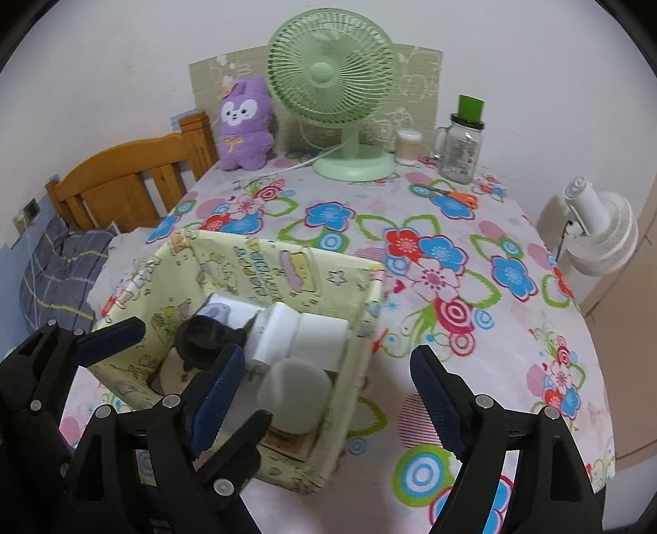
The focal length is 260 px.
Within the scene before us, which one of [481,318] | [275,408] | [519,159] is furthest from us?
[519,159]

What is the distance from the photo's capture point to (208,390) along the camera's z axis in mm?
74

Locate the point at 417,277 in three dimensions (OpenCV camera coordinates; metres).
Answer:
(0.106, 0.012, 0.297)

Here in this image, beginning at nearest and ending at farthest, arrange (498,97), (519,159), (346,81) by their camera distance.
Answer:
1. (346,81)
2. (498,97)
3. (519,159)

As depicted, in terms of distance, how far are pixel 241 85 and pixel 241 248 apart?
0.488m

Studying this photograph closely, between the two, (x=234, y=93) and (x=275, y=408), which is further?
(x=234, y=93)

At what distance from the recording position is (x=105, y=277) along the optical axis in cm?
40.9

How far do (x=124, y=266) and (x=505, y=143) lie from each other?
95.3 centimetres

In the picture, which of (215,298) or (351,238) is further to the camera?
(351,238)

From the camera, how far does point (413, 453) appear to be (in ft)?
0.535

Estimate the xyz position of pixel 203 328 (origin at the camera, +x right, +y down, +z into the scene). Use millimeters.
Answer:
(-109, 52, 201)

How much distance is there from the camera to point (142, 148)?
54.4 cm

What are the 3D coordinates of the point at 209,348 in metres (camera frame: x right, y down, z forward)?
(-0.098, 0.066, 0.189)

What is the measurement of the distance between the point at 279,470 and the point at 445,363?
7.40 inches

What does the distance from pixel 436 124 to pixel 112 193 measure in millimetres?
1025

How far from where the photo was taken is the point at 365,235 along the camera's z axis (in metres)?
0.353

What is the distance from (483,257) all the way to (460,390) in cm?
30.4

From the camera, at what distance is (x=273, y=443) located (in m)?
0.151

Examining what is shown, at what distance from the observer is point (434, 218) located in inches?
15.10

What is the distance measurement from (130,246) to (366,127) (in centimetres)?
62.7

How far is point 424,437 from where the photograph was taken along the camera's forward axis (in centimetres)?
17.3

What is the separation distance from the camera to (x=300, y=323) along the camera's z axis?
0.200 meters

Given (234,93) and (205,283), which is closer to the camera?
(205,283)
